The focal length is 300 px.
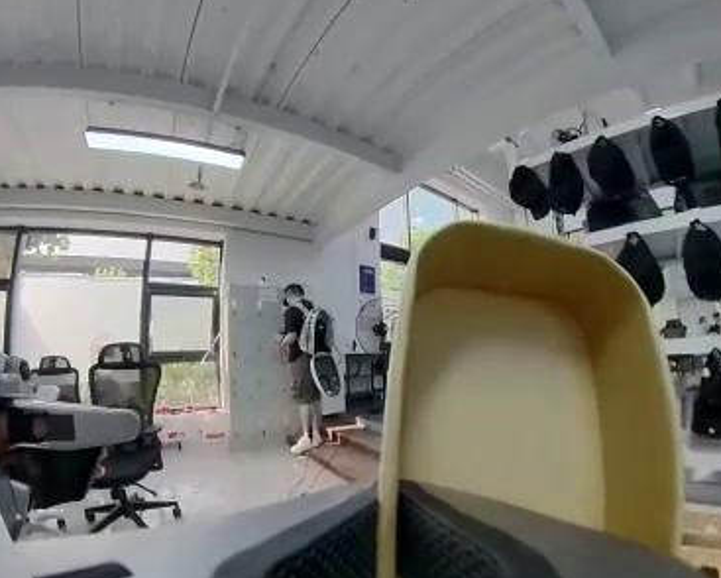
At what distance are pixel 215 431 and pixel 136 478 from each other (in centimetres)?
172.0

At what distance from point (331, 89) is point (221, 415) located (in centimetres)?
315.1

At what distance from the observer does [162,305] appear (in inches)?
129.79

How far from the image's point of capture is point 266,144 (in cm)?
252.5

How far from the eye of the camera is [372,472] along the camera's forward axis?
1.963m

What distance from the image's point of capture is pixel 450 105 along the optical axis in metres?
2.072

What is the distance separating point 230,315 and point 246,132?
5.836ft

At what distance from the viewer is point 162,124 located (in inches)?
82.85

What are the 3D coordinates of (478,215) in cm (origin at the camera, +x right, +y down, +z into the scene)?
(278.9, -183.1, 678.7)

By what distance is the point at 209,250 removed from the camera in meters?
3.694

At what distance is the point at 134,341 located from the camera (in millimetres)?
3034

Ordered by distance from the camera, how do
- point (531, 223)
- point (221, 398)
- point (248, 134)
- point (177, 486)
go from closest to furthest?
point (531, 223)
point (177, 486)
point (248, 134)
point (221, 398)

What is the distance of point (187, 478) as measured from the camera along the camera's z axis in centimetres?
199.1

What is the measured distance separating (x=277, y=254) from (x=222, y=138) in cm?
174.6

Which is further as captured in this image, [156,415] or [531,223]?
[156,415]

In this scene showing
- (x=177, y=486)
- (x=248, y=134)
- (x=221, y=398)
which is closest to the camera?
(x=177, y=486)

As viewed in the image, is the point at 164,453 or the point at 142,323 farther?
the point at 142,323

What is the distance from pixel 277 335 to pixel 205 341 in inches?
41.07

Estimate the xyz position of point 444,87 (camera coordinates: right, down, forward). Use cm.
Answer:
(56.5, -146.4, 191.3)

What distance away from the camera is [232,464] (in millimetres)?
2371

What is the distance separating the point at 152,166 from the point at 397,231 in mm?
3931

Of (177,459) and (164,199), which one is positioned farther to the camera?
(164,199)

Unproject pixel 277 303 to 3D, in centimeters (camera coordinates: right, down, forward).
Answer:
(-93.4, 15.5, 332.9)
